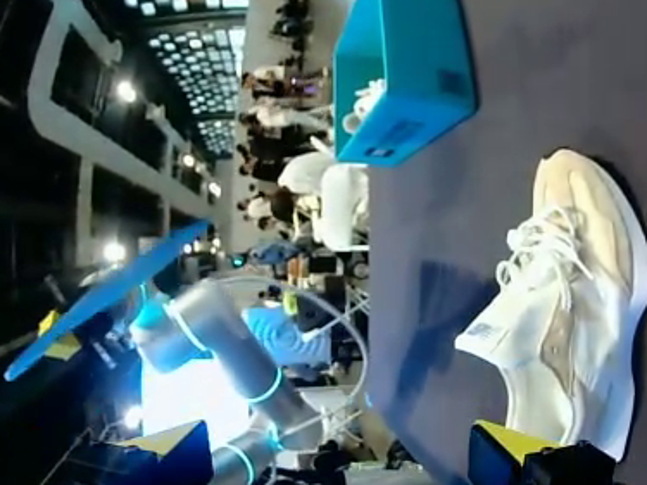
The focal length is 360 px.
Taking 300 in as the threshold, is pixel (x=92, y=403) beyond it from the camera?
no
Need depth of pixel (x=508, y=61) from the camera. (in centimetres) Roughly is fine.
39
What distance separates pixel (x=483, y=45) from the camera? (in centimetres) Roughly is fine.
44
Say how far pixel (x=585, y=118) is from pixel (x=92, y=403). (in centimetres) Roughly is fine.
695
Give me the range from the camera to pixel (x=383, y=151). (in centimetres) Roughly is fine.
71
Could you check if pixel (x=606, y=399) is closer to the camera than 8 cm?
no
